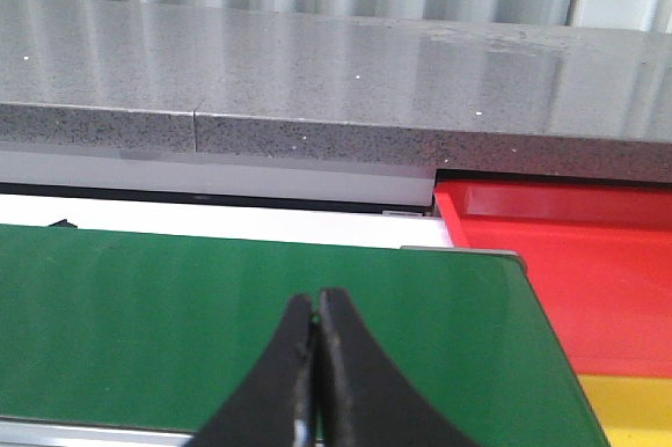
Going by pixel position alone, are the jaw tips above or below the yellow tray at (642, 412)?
Above.

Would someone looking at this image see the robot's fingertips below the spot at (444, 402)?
No.

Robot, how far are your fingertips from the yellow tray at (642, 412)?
About 297 millimeters.

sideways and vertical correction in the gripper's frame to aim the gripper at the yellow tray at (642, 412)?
Right: 183 millimeters, down: 168 millimeters.

